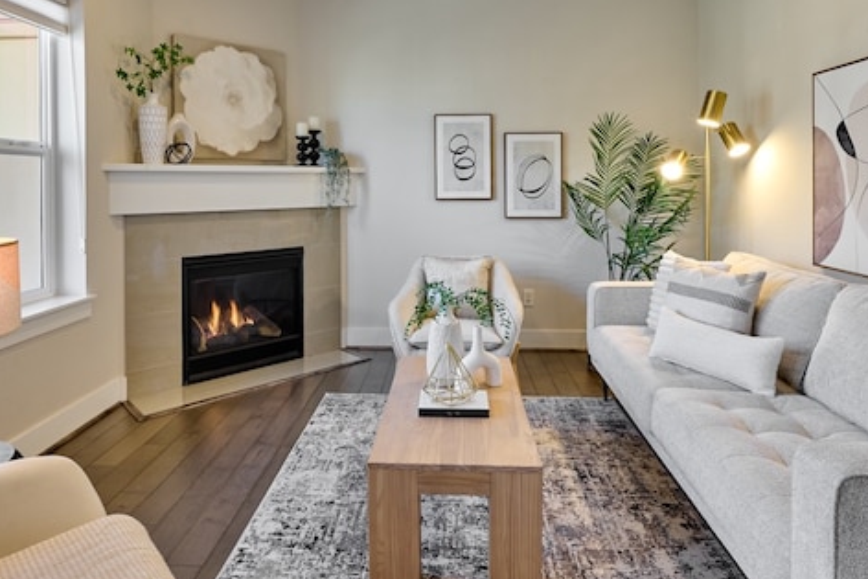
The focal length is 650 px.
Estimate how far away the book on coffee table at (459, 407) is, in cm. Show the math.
Edge pixels: (417, 403), (489, 403)
True span ≈ 24.8 cm
Span in the image = 489 − 417 = 72 px
Distance = focal length × true span ÷ span in the image = 650 × 24.8 ÷ 72 = 223.9 cm
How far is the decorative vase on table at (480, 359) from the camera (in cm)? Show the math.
Edge pixels: (472, 327), (501, 385)
True span ≈ 25.2 cm
Span in the image = √((501 − 472)² + (385 − 327)²) = 65 px
Distance = focal length × true span ÷ span in the image = 650 × 25.2 ÷ 65 = 252.0 cm
